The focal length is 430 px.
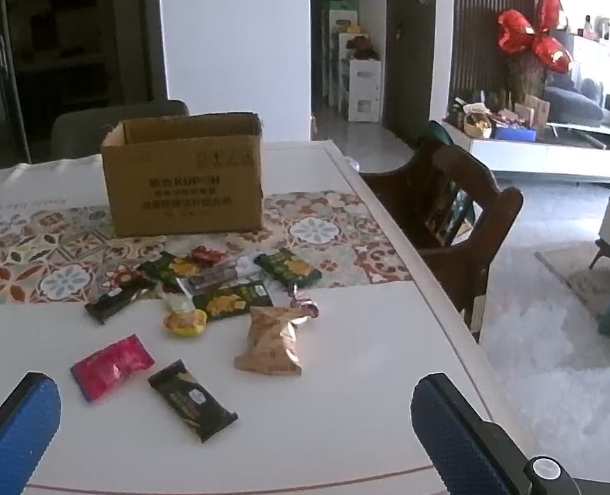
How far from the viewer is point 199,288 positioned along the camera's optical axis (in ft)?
1.675

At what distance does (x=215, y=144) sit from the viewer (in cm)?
56.2

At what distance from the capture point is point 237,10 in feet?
4.867

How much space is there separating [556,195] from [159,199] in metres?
2.936

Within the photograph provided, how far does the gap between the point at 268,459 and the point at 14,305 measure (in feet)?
1.280

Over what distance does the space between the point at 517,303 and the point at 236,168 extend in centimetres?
153.1

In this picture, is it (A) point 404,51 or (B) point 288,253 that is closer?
(B) point 288,253

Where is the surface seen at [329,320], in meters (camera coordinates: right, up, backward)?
(0.029, -0.083, -0.485)

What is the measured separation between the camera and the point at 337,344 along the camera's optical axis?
0.452m

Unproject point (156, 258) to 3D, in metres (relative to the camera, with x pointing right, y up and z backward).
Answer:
(-0.200, -0.015, -0.557)

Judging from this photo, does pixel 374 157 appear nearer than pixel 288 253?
No

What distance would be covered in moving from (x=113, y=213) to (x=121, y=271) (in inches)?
4.04

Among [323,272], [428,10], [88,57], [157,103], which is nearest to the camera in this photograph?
[323,272]

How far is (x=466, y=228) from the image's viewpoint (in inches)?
32.61

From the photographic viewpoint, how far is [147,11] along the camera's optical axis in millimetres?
1409

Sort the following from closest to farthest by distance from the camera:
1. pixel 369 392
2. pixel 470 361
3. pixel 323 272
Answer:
1. pixel 369 392
2. pixel 470 361
3. pixel 323 272

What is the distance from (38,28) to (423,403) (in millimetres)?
2106

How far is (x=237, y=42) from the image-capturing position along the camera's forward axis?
1.551 meters

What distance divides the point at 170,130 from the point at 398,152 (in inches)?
111.13

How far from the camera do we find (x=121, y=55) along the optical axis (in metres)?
1.640

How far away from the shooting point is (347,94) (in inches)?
150.32

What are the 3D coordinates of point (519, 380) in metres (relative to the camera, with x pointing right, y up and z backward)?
(0.772, -0.457, -1.331)

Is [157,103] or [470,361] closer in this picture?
[470,361]
